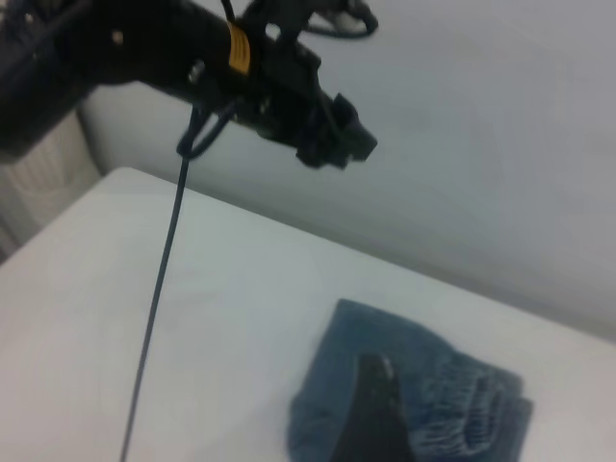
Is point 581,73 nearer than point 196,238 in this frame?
Yes

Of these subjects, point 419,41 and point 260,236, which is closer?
point 419,41

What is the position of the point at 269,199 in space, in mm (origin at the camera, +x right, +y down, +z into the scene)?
(-61, -67, 1070)

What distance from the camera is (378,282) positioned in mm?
920

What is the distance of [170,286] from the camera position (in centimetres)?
94.3

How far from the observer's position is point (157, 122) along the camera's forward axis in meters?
1.04

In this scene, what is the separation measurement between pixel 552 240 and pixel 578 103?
0.22 meters

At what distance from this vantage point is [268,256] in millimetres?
966

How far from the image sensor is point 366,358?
0.78 metres

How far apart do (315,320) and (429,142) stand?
1.012 feet

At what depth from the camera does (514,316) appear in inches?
33.87

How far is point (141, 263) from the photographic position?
3.198ft

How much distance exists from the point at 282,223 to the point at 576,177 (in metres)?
0.48

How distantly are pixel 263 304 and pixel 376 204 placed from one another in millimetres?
237

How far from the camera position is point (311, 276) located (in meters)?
0.93

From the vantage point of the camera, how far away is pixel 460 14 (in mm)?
619

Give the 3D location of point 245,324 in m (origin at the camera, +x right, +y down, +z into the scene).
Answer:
(-0.087, 0.134, 0.881)

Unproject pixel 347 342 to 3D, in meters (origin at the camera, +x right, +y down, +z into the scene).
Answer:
(0.061, 0.145, 0.803)

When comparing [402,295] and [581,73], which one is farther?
[402,295]

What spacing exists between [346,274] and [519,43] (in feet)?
1.44

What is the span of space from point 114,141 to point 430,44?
0.72m
